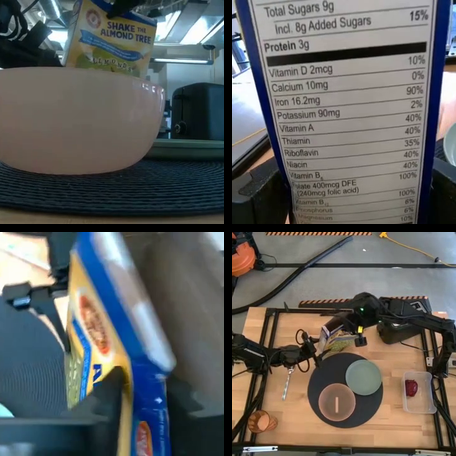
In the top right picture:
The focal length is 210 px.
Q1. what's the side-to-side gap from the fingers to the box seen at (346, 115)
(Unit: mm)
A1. My estimate is 5 millimetres left.

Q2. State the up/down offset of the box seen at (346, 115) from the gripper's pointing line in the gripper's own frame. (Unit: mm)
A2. 35 millimetres up relative to the gripper axis.

